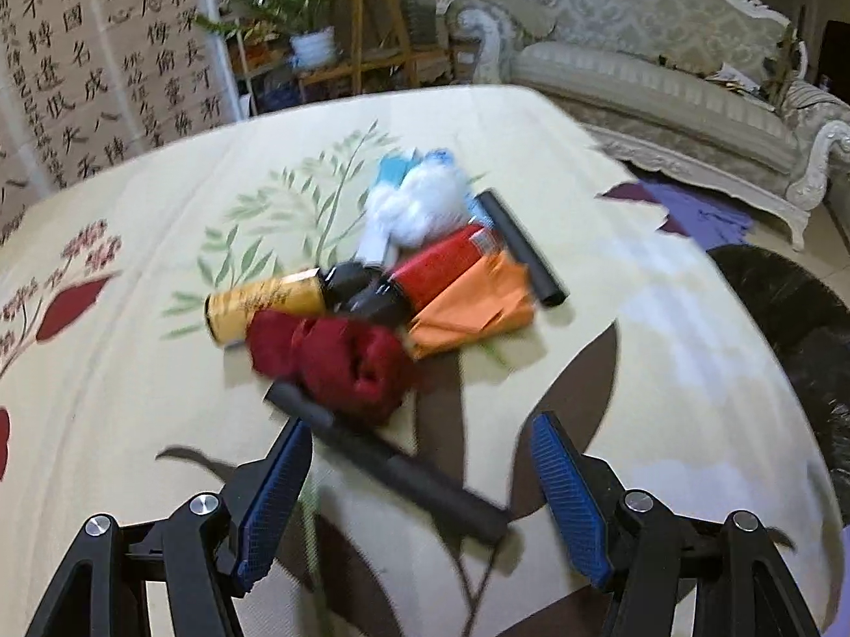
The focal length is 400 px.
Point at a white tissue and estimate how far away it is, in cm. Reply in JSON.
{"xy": [423, 210], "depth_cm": 17.0}
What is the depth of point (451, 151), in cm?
27.4
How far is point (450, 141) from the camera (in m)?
0.286
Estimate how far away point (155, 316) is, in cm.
18.1
